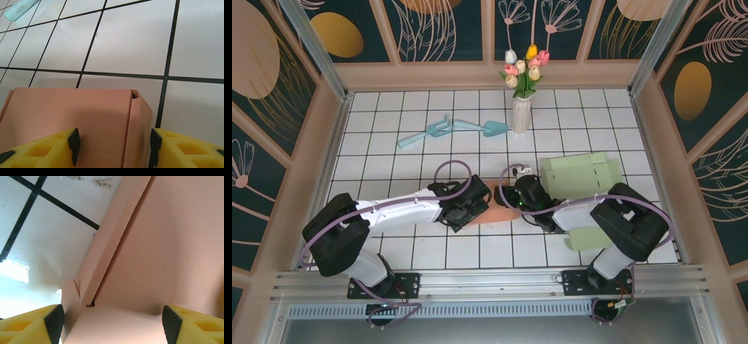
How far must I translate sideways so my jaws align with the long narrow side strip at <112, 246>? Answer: Left: 0.1 centimeters
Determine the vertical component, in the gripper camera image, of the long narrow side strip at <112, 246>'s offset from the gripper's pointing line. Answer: Up: 4.3 centimeters
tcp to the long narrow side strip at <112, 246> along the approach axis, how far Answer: About 0.9 centimeters
